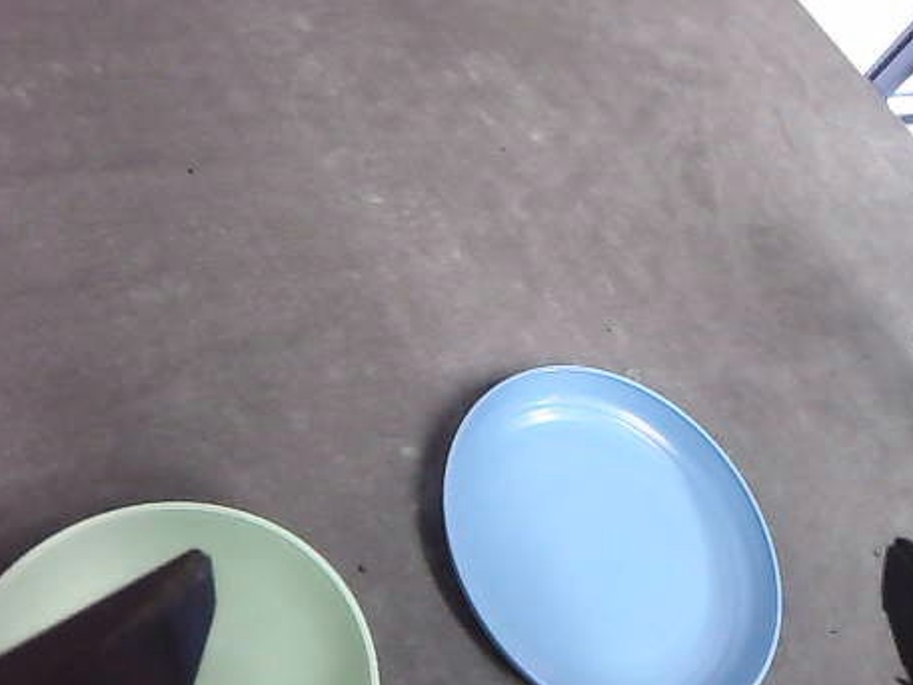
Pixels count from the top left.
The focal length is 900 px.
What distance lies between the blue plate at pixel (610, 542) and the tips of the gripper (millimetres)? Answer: approx. 371 mm
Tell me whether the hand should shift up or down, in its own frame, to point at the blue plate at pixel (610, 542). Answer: down
